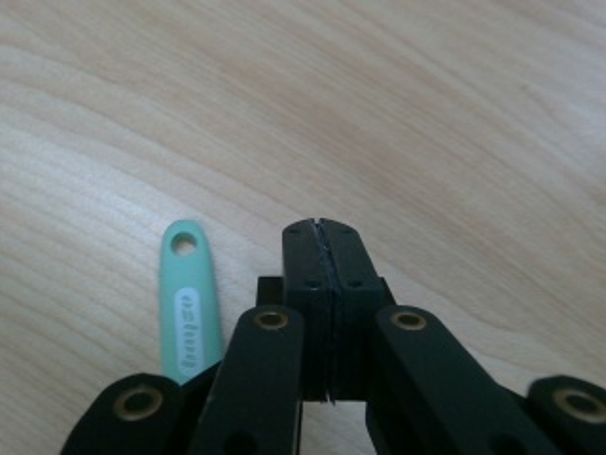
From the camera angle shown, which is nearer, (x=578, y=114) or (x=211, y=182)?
(x=211, y=182)

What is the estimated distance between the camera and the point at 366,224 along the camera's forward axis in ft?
0.476

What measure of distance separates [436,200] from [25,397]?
0.145 metres

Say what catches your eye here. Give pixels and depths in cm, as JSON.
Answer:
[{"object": "mint-green handle", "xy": [188, 306], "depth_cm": 12.3}]

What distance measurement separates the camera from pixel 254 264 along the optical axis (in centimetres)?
13.4

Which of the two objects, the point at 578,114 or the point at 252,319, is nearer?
the point at 252,319

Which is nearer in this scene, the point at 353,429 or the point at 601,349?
the point at 353,429

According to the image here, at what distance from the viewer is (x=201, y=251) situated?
0.429 feet

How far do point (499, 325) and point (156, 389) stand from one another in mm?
120

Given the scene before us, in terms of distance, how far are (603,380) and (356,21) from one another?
16.0 centimetres

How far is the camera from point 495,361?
0.446 ft

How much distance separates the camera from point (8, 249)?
123 millimetres

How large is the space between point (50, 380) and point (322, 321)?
0.088m

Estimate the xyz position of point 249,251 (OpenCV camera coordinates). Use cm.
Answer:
(-1.8, 0.8, 13.6)

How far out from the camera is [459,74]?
0.568 ft

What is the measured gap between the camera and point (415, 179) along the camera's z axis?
154mm

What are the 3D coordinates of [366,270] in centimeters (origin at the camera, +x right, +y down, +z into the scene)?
(1.3, 0.9, 8.4)

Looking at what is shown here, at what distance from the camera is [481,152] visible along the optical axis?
16.2 cm
